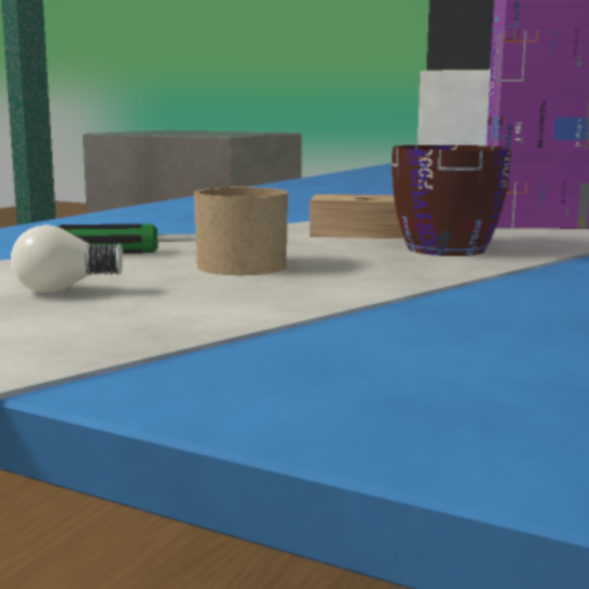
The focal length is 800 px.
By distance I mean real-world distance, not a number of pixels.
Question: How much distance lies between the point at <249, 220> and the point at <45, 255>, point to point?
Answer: 0.118 metres

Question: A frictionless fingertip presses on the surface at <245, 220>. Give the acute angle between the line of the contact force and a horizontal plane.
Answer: 1°

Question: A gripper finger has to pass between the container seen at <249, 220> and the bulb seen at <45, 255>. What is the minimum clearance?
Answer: 0.060 metres

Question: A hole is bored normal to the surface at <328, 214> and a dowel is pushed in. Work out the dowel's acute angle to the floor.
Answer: 0°

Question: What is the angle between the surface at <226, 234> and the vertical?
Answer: 1°

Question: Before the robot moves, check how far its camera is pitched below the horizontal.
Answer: 13°

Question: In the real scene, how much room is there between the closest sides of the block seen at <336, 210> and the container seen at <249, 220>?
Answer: 0.097 metres

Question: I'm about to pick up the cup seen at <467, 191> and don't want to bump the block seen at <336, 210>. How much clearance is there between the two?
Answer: 0.015 metres

